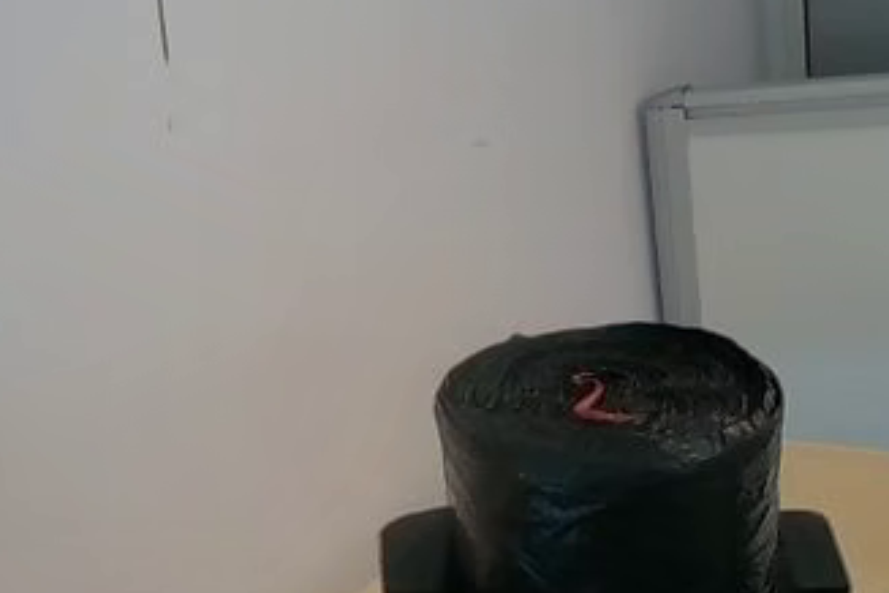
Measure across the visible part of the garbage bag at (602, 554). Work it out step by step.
Physical span ≈ 4.2 cm
Edge pixels: (472, 567), (773, 537)
Apparent span = √((773 − 472)² + (567 − 537)²) = 302 px
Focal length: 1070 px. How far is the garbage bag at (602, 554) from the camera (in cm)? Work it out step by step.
Distance = focal length × physical span / apparent span = 1070 × 4.2 / 302 = 14.9 cm
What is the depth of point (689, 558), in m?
0.142
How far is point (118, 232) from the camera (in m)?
0.389
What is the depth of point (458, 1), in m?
0.534
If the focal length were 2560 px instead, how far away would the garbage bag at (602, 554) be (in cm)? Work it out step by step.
Distance = focal length × physical span / apparent span = 2560 × 4.2 / 302 = 35.6 cm
